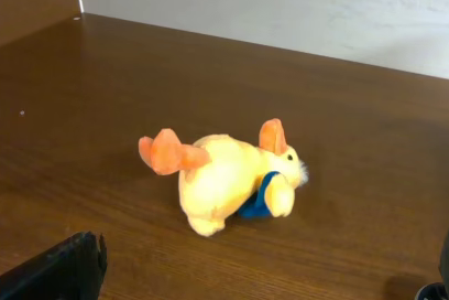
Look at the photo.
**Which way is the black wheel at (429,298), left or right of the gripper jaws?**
right

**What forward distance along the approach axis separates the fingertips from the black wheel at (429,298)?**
around 0.091 metres

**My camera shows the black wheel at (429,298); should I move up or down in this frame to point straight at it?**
down

